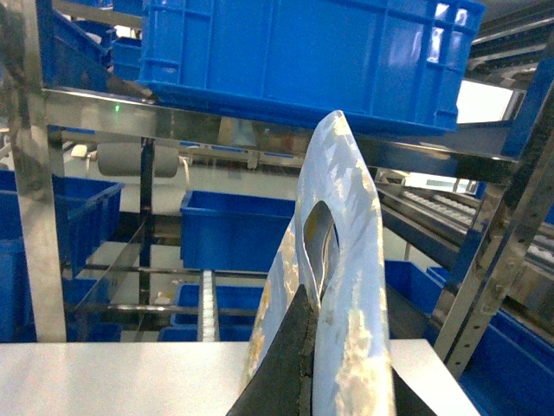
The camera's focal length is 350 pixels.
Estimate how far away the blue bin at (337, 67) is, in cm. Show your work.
Real size ≈ 40.7 cm
Edge pixels: (141, 67), (465, 67)
Size in the image = 465 - 141 = 324 px
Distance from the camera = focal length * real size / size in the image = 350 * 40.7 / 324 = 44.0 cm
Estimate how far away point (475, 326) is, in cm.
69.1
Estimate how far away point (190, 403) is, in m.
0.449
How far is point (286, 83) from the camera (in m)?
0.412
